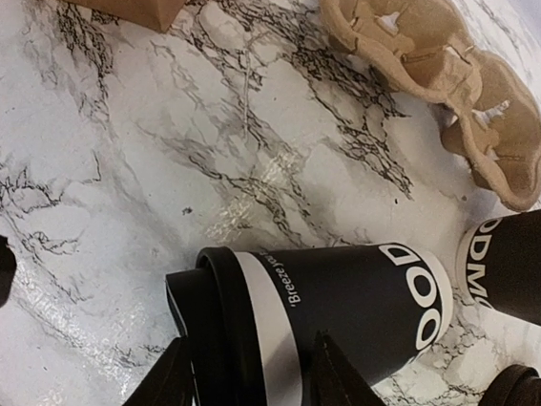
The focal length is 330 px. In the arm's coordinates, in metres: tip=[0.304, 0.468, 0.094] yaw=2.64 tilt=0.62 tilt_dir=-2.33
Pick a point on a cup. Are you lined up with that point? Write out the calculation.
Cup: pixel (250, 311)
Where the gripper would land, going straight down: (251, 352)
Offset right in the image ≈ -0.001 m
Offset up in the image ≈ 0.013 m
Image right, in the arm's axes = (cos(yaw), sin(yaw)) = (cos(2.64), sin(2.64)) = (-0.877, 0.481)
Image up, in the arm's axes = (-sin(yaw), cos(yaw)) = (-0.481, -0.877)
Move = offset right × image right + offset up × image up = -0.001 × (-0.877, 0.481) + 0.013 × (-0.481, -0.877) = (-0.005, -0.012) m
New position = tip + move = (0.304, 0.468) + (-0.005, -0.012) = (0.299, 0.456) m
Length of the move = √((-0.005)² + (-0.012)²) = 0.013 m
Lined up (within 0.02 m)? 0.013 < 0.02, so yes
